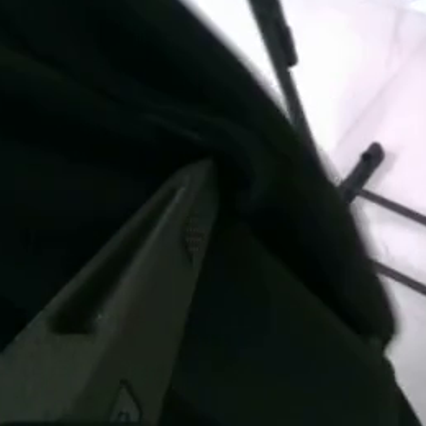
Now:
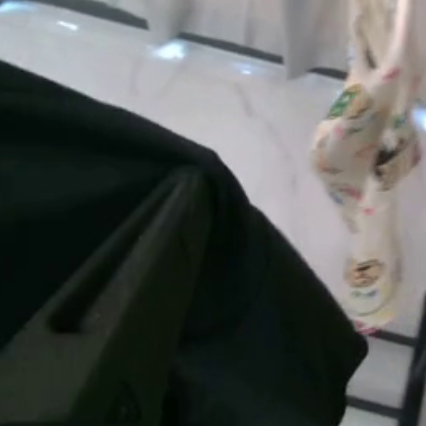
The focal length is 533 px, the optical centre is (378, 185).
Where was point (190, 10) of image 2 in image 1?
out of view
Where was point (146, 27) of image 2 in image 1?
out of view
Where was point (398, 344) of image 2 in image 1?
out of view
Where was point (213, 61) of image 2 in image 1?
out of view
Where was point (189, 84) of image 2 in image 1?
out of view
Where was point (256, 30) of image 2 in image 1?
out of view
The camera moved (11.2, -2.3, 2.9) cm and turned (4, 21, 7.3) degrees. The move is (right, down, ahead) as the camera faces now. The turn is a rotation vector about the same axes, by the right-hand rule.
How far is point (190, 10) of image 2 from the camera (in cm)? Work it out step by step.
In image 1: out of view, so can't triangulate
Depth by eye ≈ 149.9 cm
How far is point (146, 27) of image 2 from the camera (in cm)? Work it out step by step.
In image 1: out of view, so can't triangulate
Depth by eye ≈ 154.9 cm
